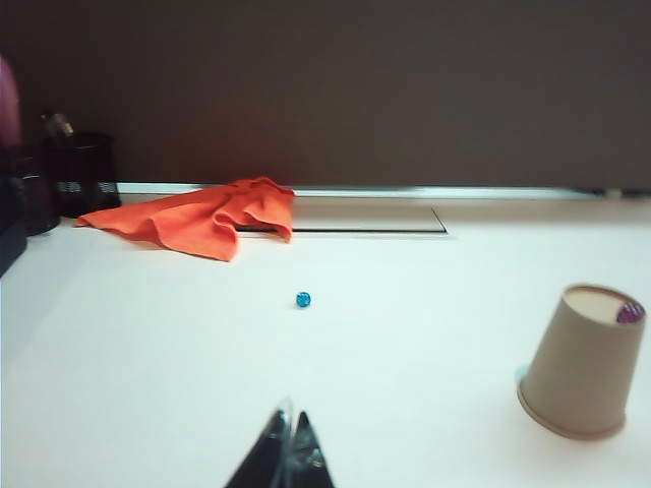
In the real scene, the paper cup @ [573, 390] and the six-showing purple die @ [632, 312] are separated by 6.6 cm, point to point.
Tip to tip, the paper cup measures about 10.9 cm.
